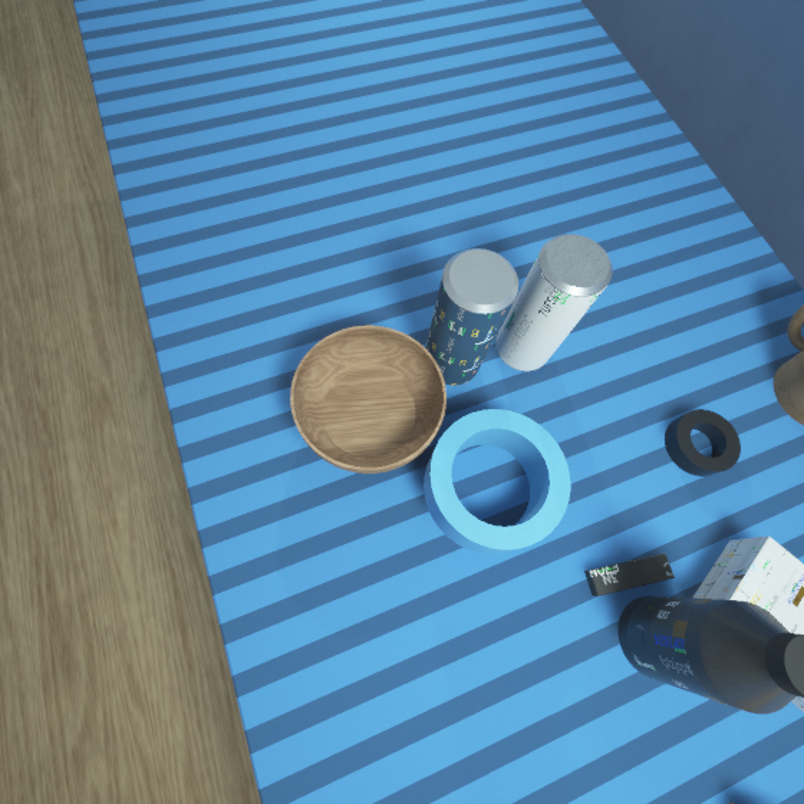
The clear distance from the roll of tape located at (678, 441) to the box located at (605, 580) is 0.080 m.
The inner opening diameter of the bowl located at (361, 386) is 0.119 m.
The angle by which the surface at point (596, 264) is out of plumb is 90 degrees.
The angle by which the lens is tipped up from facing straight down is 21 degrees.
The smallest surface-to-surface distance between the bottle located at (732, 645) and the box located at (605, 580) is 0.009 m.
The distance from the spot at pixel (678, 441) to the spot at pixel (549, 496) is 0.144 m.
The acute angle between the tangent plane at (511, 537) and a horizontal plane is 0 degrees.
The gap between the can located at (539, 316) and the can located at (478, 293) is 0.018 m.
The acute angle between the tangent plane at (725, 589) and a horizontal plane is 90 degrees.
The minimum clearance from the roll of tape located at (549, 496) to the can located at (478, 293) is 0.041 m.
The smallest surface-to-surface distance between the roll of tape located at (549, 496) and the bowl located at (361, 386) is 0.004 m.
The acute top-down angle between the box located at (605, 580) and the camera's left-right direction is 12 degrees.
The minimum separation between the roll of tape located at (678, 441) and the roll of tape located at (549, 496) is 0.117 m.
